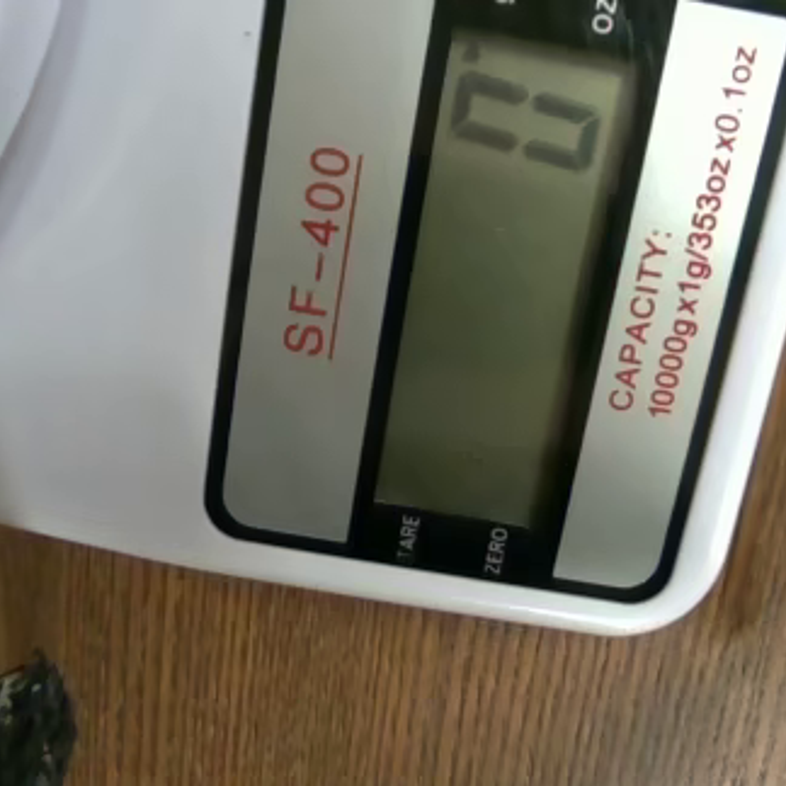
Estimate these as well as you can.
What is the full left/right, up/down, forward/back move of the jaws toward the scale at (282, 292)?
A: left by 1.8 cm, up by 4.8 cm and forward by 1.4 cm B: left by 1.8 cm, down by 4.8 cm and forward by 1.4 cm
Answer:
A: left by 1.8 cm, up by 4.8 cm and forward by 1.4 cm
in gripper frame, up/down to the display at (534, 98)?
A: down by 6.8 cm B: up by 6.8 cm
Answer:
B: up by 6.8 cm
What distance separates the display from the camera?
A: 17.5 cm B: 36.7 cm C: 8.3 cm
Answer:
C: 8.3 cm
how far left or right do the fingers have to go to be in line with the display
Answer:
Right by 1.0 cm.
